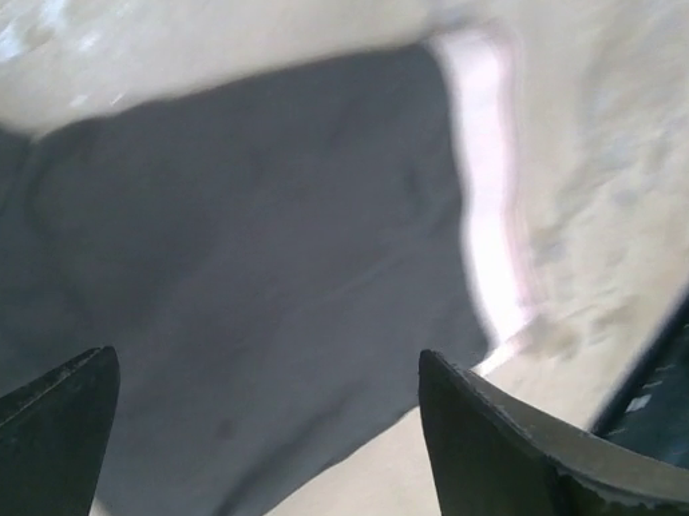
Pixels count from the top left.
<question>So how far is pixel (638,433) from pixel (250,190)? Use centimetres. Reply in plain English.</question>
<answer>It's about 31.3 cm.</answer>
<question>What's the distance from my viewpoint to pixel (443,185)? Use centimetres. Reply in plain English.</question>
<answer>Close to 26.6 cm.</answer>
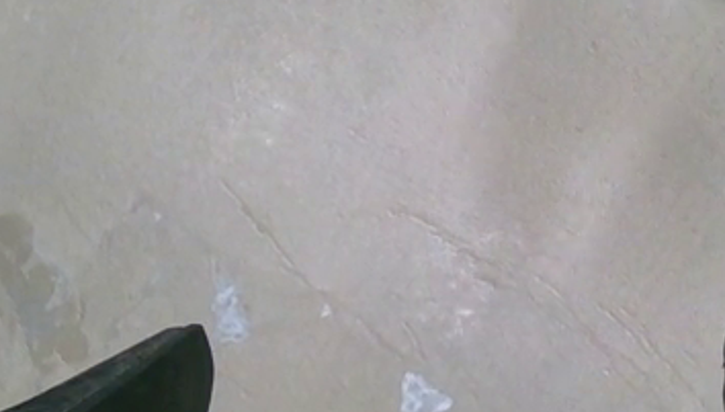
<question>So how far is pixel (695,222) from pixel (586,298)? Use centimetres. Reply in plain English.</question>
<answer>It's about 4.0 cm.</answer>
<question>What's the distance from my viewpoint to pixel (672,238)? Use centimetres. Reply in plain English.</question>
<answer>Close to 24.9 cm.</answer>
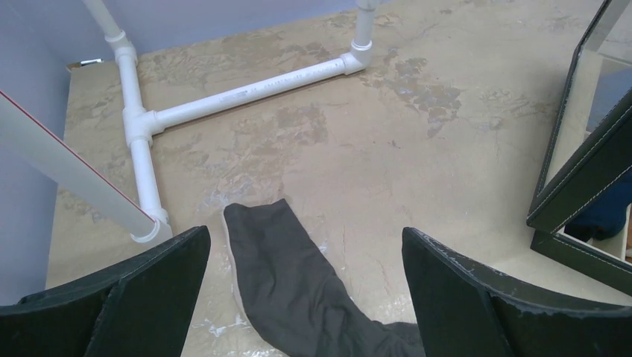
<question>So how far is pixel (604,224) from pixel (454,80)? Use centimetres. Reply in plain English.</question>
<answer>It's about 29.2 cm.</answer>
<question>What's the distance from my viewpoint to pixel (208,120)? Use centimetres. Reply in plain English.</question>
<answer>Close to 50.0 cm.</answer>
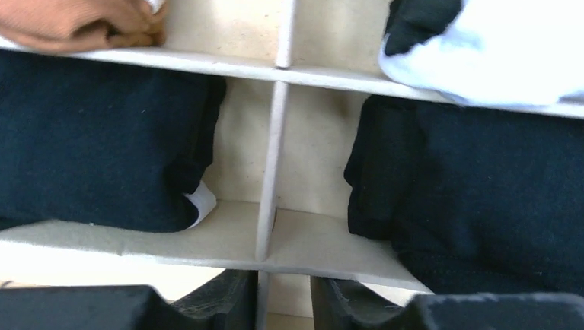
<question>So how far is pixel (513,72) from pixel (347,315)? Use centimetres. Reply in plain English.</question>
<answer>It's about 6.5 cm.</answer>
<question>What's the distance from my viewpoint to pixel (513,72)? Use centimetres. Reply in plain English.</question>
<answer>Close to 7.4 cm.</answer>
